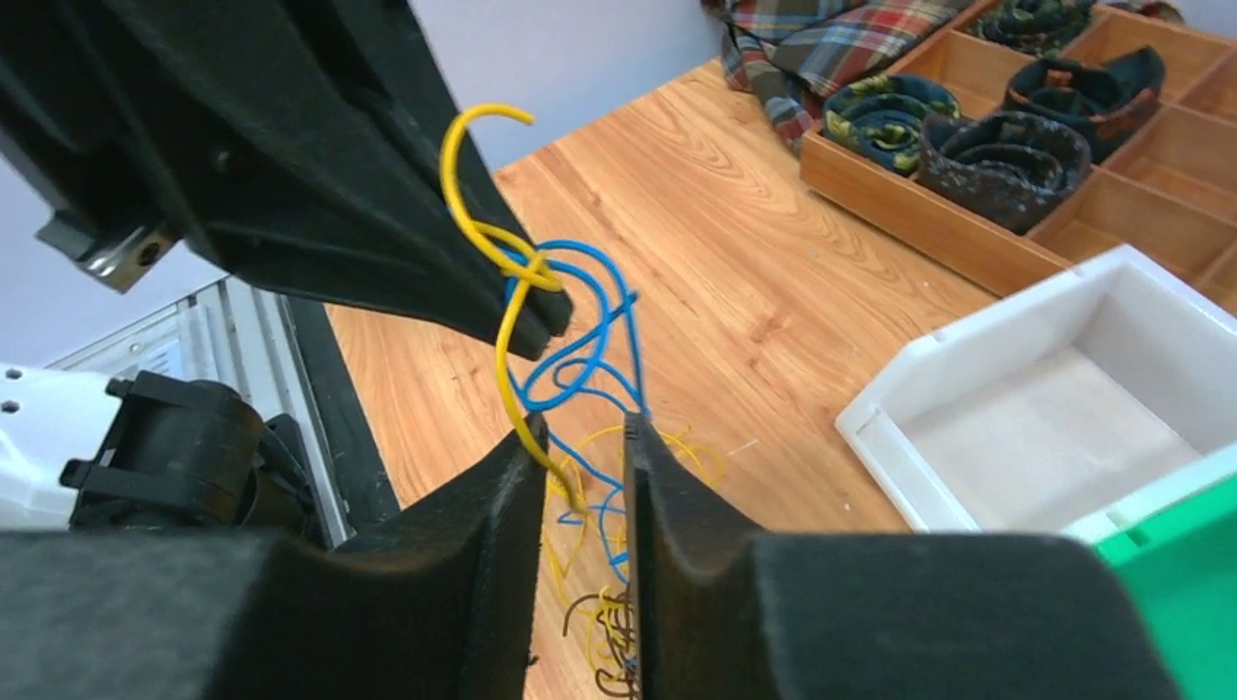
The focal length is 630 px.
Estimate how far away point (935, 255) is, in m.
0.450
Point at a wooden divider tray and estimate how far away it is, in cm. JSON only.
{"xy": [1153, 203], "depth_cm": 39.5}
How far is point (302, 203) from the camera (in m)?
0.134
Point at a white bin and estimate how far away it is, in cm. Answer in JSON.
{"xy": [1042, 422], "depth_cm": 37.3}
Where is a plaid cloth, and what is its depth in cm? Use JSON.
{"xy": [801, 44], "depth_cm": 58.0}
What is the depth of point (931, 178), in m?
0.415
